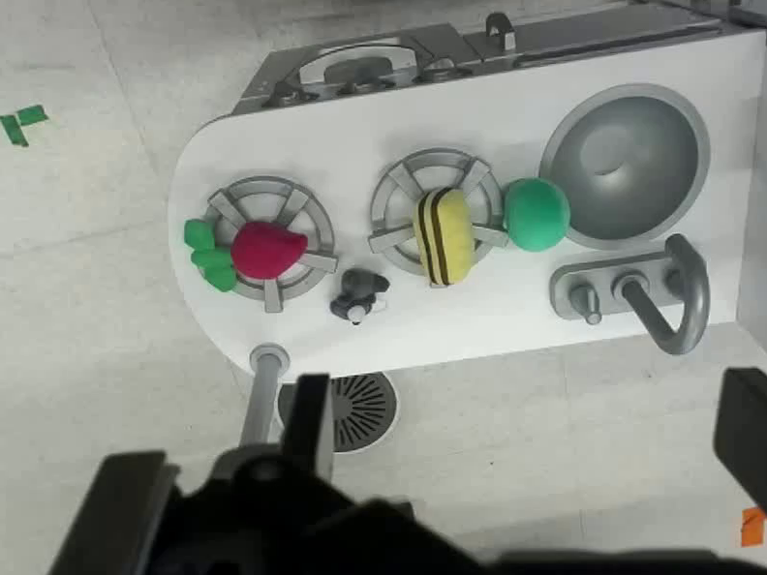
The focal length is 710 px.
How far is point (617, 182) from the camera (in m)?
0.698
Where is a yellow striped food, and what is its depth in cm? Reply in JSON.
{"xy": [444, 236], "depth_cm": 64.0}
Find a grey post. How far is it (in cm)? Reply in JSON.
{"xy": [264, 402], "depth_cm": 73.5}
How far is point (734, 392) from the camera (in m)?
0.153
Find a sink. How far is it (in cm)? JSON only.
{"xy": [633, 188], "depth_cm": 70.0}
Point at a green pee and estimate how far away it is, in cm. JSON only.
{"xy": [536, 213], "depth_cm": 65.7}
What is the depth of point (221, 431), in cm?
151.6
